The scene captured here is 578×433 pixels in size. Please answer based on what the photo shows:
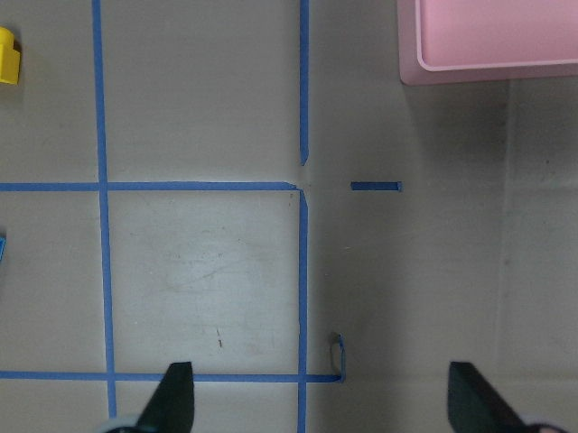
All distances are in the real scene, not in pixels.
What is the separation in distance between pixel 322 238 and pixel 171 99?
0.243 meters

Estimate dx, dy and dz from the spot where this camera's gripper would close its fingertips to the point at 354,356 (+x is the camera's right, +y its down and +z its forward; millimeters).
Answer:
(64, 116, 357)

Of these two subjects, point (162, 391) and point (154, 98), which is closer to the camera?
point (162, 391)

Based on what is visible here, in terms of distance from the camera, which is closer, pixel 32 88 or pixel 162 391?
pixel 162 391

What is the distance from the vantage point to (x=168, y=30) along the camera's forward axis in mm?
482

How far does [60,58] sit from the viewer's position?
1.599ft

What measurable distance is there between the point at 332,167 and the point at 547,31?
0.288 m

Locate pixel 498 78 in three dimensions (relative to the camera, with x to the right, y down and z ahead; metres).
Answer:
(0.228, -0.153, 0.462)

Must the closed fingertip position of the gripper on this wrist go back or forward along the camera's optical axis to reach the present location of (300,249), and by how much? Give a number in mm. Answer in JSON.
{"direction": "forward", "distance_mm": 344}

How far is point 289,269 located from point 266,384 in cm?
15.0

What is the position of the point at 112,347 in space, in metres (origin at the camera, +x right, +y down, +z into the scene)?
(-0.226, 0.165, 0.522)

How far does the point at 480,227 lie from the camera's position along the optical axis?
49.9cm

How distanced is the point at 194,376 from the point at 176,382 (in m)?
0.432

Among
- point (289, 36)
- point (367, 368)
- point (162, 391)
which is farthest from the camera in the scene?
point (367, 368)

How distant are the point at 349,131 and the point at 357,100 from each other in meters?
0.036

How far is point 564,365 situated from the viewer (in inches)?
20.28

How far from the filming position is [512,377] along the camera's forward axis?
0.517 metres

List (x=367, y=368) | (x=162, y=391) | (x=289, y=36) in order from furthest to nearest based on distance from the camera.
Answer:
1. (x=367, y=368)
2. (x=289, y=36)
3. (x=162, y=391)

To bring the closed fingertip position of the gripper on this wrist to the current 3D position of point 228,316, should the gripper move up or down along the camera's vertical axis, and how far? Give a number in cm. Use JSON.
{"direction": "down", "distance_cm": 6.6}

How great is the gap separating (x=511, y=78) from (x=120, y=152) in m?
0.463

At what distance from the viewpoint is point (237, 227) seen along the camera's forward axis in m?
0.504

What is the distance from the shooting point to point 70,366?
0.525 meters

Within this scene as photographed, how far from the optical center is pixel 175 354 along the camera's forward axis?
521 millimetres

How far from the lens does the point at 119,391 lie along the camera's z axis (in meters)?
0.527

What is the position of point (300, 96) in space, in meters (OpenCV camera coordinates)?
(0.009, -0.139, 0.487)

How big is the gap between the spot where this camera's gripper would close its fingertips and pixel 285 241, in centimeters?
34.5

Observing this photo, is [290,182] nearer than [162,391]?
No
